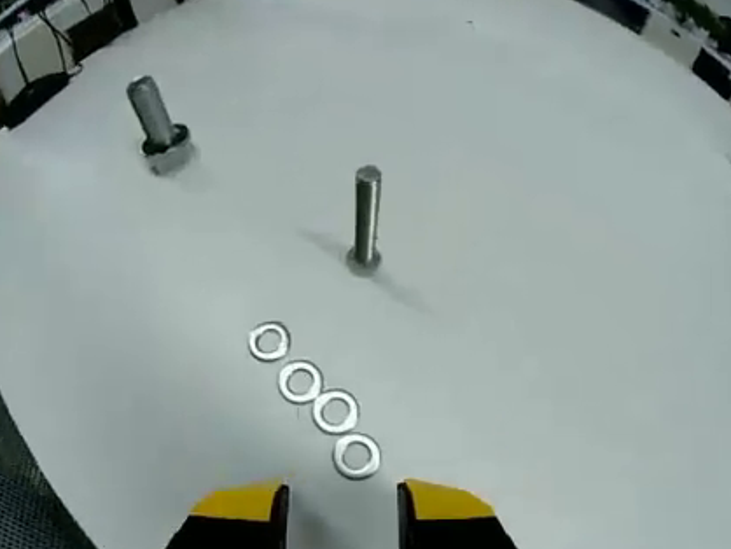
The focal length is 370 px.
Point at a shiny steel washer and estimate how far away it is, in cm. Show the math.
Pixel: (347, 441)
Opposite edges: (333, 456), (380, 456)
Span in pixels = 380 - 333 = 47 px
Actual span ≈ 1.9 cm
Depth = focal length × actual span / span in pixels = 370 × 1.9 / 47 = 15.0 cm
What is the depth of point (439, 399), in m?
0.15
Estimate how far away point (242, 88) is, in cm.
25.7
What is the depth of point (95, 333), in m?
0.17
